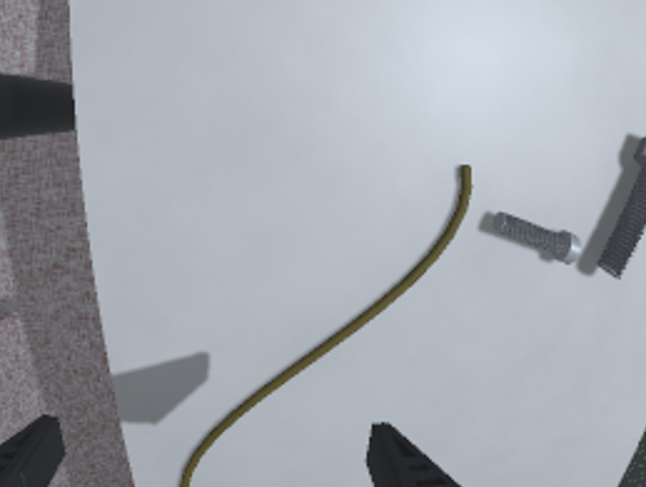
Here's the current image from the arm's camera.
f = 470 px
Input: Camera distance of point column 285, row 76? A rough figure will do. Don't use digits.
Output: Twenty-two centimetres.
Input: Camera distance of point column 420, row 216? A rough figure will do. Don't use digits.
Output: Twenty-five centimetres.
Input: Camera distance of point column 397, row 18? A rough figure will do. Don't use digits.
Output: Twenty-two centimetres.
Input: Camera distance of the bolt at column 542, row 238? A rough figure will do. Don't use digits.
Output: Twenty-five centimetres.
Input: Camera distance of point column 188, row 245? A rough figure will do. Don't use digits.
Output: Twenty-three centimetres.
Input: Camera distance of point column 604, row 16? A rough figure will do. Don't use digits.
Output: Twenty-four centimetres.
Input: What's the z-distance of point column 303, row 118 from the camera? A rough figure will do. Don't use digits.
Output: Twenty-three centimetres.
Input: From this vantage point, how far off is point column 120, row 141? A rough figure will do. Don't use digits.
Output: Twenty-one centimetres.
